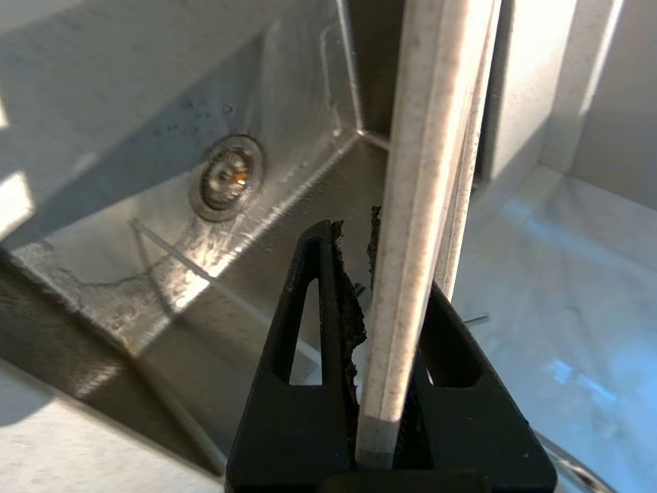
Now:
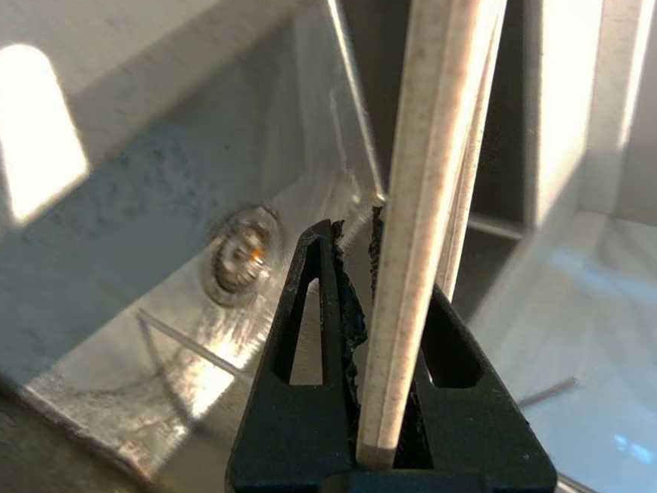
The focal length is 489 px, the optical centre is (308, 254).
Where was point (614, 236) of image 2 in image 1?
[563, 193]
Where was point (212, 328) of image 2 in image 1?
[196, 239]
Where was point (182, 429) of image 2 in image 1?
[164, 319]
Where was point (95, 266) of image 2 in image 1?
[99, 181]
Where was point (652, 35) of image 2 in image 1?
[623, 14]
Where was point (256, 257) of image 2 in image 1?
[239, 179]
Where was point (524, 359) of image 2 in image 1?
[462, 291]
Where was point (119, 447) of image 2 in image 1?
[113, 329]
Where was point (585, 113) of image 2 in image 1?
[554, 78]
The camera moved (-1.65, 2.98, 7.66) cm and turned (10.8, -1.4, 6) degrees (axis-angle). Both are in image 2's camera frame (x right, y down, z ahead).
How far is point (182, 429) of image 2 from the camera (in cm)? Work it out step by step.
Match in image 1: (164, 319)
Lens distortion: small
Without the rotation = (164, 319) rotated by (-10.8, 1.4, -6) degrees = (183, 430)
Shift in x = 183 − 182 = 1 px, too small to triangulate
Estimated depth ≈ 53.1 cm
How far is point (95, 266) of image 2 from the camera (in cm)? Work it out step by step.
Match in image 1: (99, 181)
Lens distortion: small
Without the rotation = (99, 181) rotated by (-10.8, 1.4, -6) degrees = (113, 295)
Shift in y = 295 − 266 = 29 px
Pixels from centre = 295 − 254 = 41 px
Depth = (focal length × move down − pixels from centre × move ahead) / shift = (489 × 2.98 − 41 × 7.66) / 29 = (1457.22 − 314.06) / 29 = 1143.16 / 29 = 39.4 cm
